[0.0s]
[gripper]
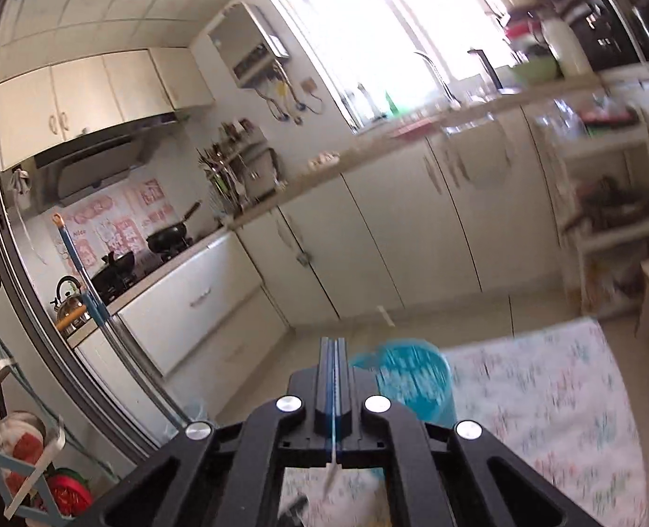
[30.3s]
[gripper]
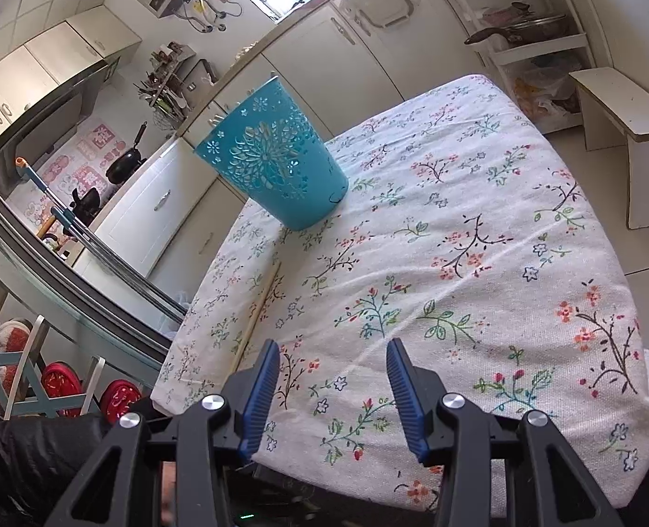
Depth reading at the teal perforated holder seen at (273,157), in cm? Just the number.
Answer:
27.4
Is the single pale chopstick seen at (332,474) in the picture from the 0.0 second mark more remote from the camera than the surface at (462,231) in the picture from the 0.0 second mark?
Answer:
No
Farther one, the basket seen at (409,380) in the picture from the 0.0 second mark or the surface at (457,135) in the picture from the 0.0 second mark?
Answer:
surface at (457,135) in the picture from the 0.0 second mark
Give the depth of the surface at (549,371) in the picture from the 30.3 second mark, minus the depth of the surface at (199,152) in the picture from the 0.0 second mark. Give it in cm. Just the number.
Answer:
-177.4
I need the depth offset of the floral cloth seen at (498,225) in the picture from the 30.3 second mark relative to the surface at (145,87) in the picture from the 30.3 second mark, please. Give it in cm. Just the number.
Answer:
-133.1
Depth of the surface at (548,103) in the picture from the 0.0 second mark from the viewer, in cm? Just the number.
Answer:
61.0
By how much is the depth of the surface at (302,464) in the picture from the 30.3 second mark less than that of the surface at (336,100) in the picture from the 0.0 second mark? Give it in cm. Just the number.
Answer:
131.3
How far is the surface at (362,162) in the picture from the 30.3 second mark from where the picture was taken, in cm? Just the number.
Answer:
35.8
